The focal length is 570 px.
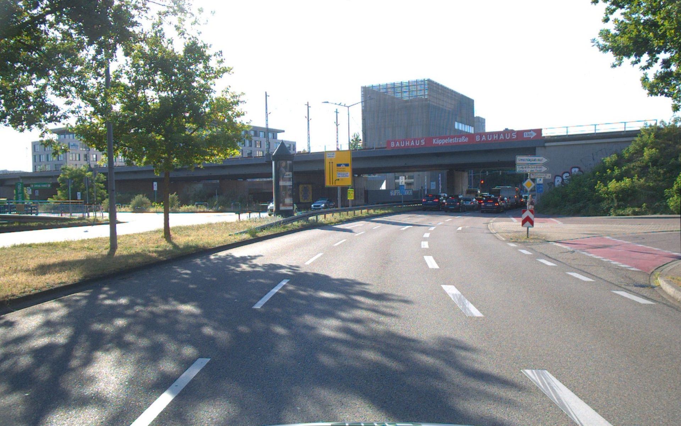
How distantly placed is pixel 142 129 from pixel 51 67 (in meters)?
8.83

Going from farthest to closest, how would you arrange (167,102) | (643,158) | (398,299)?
(643,158) > (167,102) > (398,299)

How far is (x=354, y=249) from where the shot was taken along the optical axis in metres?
19.3

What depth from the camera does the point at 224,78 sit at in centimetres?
2100

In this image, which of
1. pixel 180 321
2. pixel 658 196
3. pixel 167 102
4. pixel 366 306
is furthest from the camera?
pixel 658 196

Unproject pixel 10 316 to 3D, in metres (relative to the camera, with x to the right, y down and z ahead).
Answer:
(-4.50, 1.36, 7.69)

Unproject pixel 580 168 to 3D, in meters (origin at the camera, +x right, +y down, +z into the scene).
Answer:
(22.76, -3.79, 55.55)

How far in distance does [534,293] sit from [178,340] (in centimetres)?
670

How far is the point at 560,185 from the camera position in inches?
2230

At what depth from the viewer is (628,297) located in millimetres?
10283

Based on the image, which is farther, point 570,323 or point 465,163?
point 465,163

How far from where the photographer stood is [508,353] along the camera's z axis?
248 inches

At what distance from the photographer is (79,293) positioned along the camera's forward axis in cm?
967

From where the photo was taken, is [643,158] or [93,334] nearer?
[93,334]

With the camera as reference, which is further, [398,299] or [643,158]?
[643,158]

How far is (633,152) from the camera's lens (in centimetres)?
5010

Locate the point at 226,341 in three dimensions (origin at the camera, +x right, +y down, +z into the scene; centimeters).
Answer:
(-137, 144, 657)

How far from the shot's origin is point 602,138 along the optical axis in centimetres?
5406

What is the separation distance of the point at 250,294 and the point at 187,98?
1158 centimetres

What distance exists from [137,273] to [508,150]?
54257 mm

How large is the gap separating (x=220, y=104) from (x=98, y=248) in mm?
6714

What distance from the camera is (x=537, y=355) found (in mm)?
6204

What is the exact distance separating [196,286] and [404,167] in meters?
63.4
